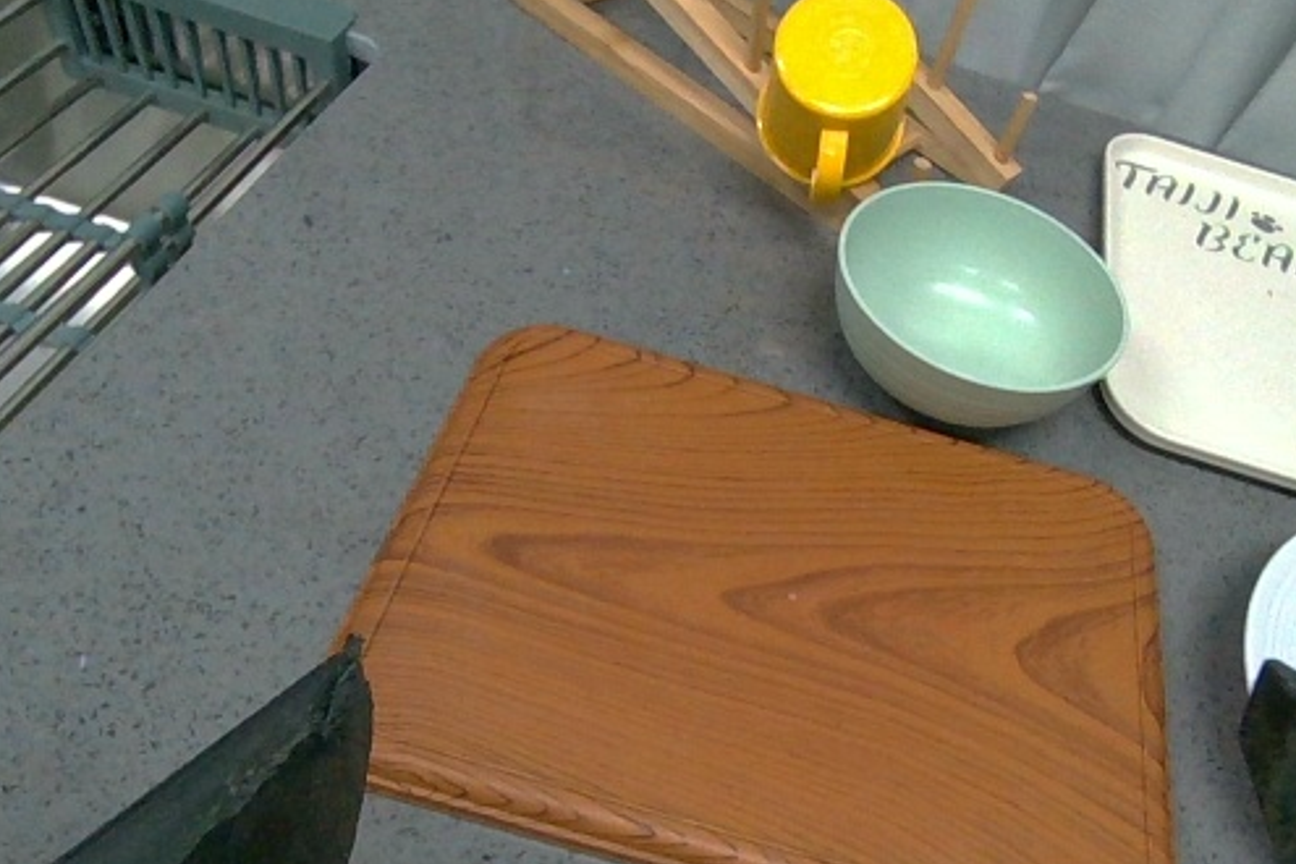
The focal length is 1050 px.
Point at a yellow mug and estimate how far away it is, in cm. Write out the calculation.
Location: (846, 48)
Endpoints: (770, 76), (904, 110)
Apparent size = sqrt((904 - 770)^2 + (110 - 76)^2) = 138 px
Actual size: about 6.4 cm
Distance from the camera = focal length * actual size / apparent size = 1050 * 6.4 / 138 = 48.7 cm
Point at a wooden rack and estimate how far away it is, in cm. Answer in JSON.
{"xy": [723, 22], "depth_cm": 56.5}
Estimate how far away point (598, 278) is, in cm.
51.0
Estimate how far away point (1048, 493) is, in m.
0.456
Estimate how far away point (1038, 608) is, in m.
0.415
